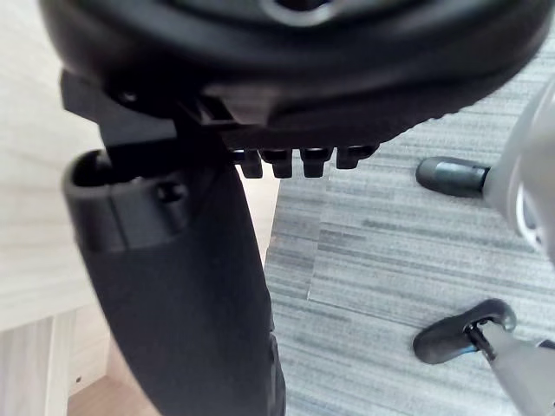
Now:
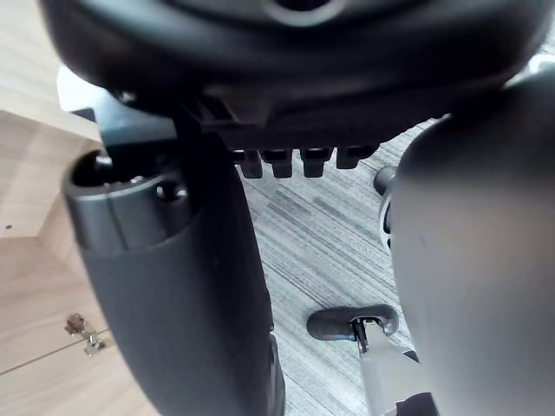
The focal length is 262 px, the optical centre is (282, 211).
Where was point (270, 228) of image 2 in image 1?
[331, 269]
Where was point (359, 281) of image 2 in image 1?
[450, 286]
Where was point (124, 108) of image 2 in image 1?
moved
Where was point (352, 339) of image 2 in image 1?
[473, 349]
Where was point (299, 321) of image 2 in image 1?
[406, 354]
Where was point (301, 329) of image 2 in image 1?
[412, 363]
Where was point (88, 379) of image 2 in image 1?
out of view
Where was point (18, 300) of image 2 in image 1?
out of view
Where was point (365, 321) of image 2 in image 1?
[479, 325]
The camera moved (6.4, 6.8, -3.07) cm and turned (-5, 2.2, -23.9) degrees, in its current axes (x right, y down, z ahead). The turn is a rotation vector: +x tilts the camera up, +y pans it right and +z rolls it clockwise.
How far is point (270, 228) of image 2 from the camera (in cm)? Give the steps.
Same point in image 1: (331, 269)
Lens distortion: small
Corrected for the turn = (331, 269) rotated by (5, -2.2, 23.9) degrees = (298, 258)
Shift in y = 258 - 228 = 30 px
Pixels from centre = 258 - 211 = 47 px
Depth = (focal length * move down - pixels from centre * move ahead) / shift = (262 * 6.8 - 47 * (-3.07)) / 30 = (1781.6 - (-144.29)) / 30 = 1925.89 / 30 = 64.2 cm
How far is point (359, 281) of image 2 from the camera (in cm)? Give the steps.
Same point in image 1: (450, 286)
Lens distortion: small
Corrected for the turn = (450, 286) rotated by (5, -2.2, 23.9) degrees = (394, 317)
Shift in y = 317 - 281 = 36 px
Pixels from centre = 317 - 211 = 106 px
Depth = (focal length * move down - pixels from centre * move ahead) / shift = (262 * 6.8 - 106 * (-3.07)) / 36 = (1781.6 - (-325.42)) / 36 = 2107.02 / 36 = 58.5 cm
